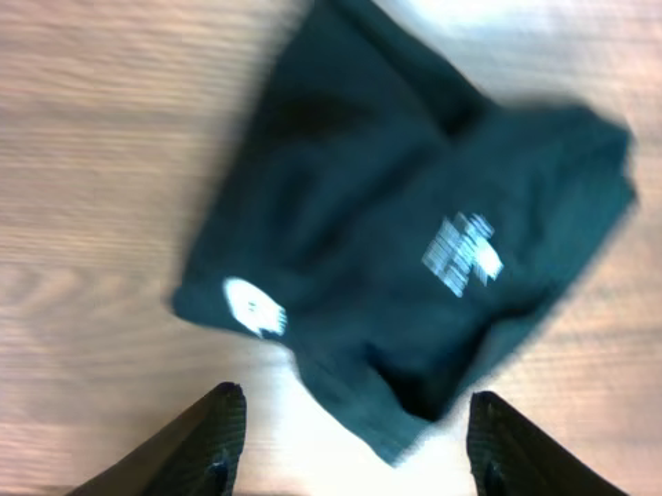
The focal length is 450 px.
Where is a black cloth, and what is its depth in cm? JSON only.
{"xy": [388, 163], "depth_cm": 16.7}
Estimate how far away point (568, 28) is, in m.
0.19
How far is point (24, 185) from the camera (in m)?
0.23
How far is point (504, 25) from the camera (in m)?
0.19
